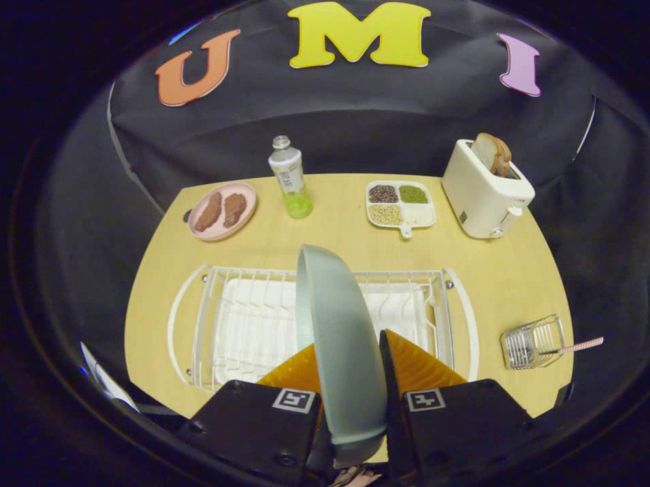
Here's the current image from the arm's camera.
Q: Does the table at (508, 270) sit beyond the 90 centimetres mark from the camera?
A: nope
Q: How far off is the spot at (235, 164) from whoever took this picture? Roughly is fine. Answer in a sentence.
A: The estimated depth of the spot at (235, 164) from the camera is 64 centimetres.
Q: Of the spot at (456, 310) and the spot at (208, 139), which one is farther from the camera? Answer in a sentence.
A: In terms of distance to the camera, between the spot at (208, 139) and the spot at (456, 310) the larger belongs to the spot at (208, 139).
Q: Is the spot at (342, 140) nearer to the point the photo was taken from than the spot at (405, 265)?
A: nope
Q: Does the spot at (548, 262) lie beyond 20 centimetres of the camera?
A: yep
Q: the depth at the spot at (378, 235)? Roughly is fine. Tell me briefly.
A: The spot at (378, 235) sits 47 centimetres from the camera.
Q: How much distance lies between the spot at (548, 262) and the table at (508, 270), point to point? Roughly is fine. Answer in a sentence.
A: The spot at (548, 262) and the table at (508, 270) sit about 18 centimetres from each other.
